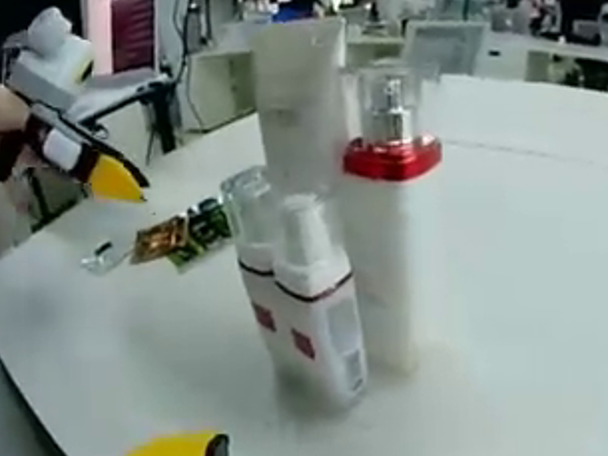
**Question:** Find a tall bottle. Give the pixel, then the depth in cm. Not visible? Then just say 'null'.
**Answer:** (x=387, y=239), 18.4 centimeters

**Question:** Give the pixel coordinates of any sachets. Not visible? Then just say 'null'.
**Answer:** (x=184, y=233)

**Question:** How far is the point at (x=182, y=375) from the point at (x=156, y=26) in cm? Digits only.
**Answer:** 63.2

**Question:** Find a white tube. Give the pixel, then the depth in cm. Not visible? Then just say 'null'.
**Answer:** (x=302, y=92), 19.0 centimeters

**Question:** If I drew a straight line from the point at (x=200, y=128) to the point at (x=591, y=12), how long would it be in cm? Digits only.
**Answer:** 395.0

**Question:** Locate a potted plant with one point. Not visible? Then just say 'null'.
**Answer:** null

